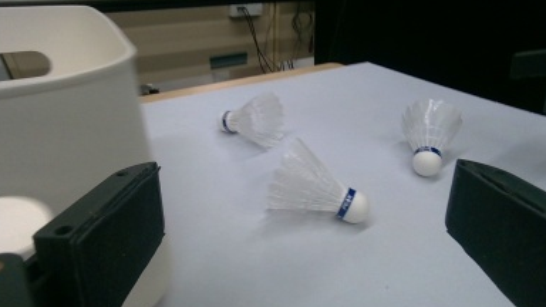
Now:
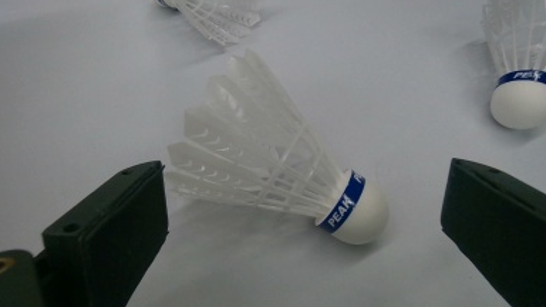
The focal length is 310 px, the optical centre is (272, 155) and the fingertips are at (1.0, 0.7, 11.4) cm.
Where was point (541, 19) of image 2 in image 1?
[423, 125]
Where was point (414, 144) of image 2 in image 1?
[378, 186]
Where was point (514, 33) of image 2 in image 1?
[414, 132]
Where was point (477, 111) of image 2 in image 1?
[408, 171]
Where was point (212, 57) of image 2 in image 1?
[260, 154]
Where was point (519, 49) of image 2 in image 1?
[418, 138]
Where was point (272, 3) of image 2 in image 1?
[288, 127]
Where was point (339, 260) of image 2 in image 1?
[348, 234]
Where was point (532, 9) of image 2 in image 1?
[419, 121]
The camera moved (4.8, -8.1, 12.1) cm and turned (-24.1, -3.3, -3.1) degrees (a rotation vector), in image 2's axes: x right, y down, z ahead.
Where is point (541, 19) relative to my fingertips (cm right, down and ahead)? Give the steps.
In image 1: (423, 125)
Lens distortion: small
Corrected for the turn = (423, 125) rotated by (24.1, 3.3, 3.1) degrees = (475, -14)
Parallax in x = 475 − 541 = -66 px
Pixels from centre = 475 − 272 = 203 px
Depth = (focal length × move right − pixels from centre × move ahead) / parallax = (310 × 4.8 − 203 × 12.1) / (-66) = (1488 − 2456.3) / (-66) = -968.3 / (-66) = 14.7 cm
Right of the camera ≈ 12.9 cm
Down from the camera ≈ -6.5 cm
Offset = (right, down, depth) − fingertips = (12.9, -6.5, 14.7) − (1.0, 0.7, 11.4) = (11.9, -7.2, 3.3) cm
If I closed now, would that point be between the fingertips? no
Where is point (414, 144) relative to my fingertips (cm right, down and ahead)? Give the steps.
In image 1: (378, 186)
Lens distortion: small
Corrected for the turn = (378, 186) rotated by (24.1, 3.3, 3.1) degrees = (406, 58)
Parallax in y = 58 − 144 = -86 px
Pixels from centre = 58 − 155 = -97 px
Depth = (focal length × move down − pixels from centre × move ahead) / parallax = (310 × (-8.1) − (-97) × 12.1) / (-86) = (-2511 − (-1173.7)) / (-86) = -1337.3 / (-86) = 15.5 cm
Right of the camera = (x − centre x) × depth / focal length = (414 − 272) × 15.5 / 310 = 7.1 cm
Down from the camera = (y − centre y) × depth / focal length = (144 − 155) × 15.5 / 310 = -0.6 cm
Offset = (right, down, depth) − fingertips = (7.1, -0.6, 15.5) − (1.0, 0.7, 11.4) = (6.1, -1.3, 4.1) cm
If I closed now, would that point be between the fingertips? no
